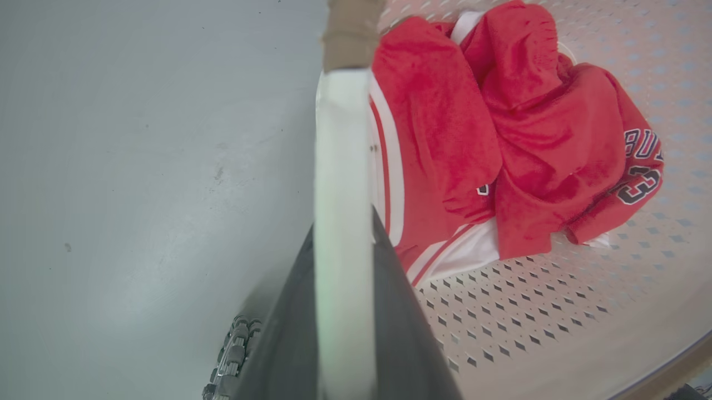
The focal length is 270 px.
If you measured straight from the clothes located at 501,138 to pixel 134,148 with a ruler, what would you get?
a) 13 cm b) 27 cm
b
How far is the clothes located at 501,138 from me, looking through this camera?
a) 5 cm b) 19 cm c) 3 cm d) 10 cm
b
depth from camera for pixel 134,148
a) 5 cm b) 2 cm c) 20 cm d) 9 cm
c
